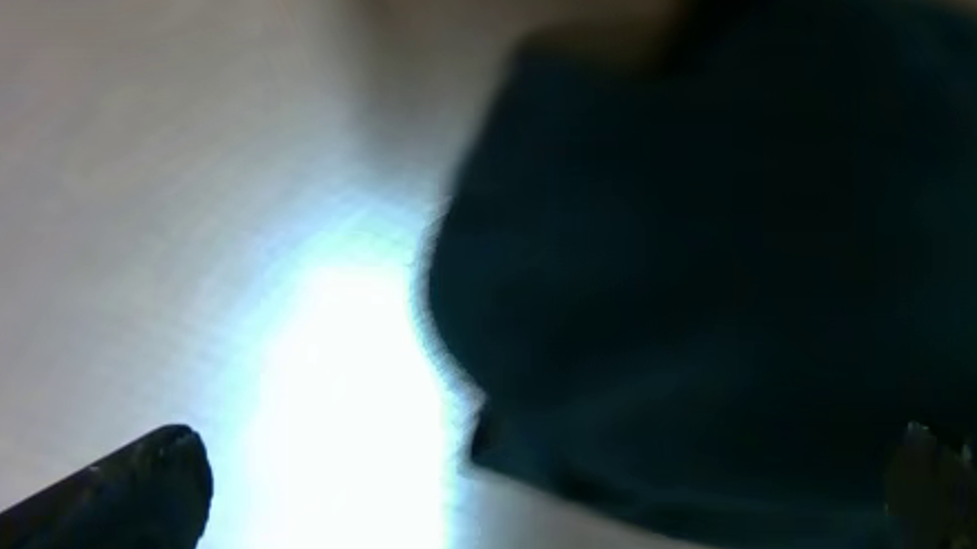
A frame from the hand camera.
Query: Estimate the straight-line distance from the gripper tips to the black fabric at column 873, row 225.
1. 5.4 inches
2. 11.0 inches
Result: 1
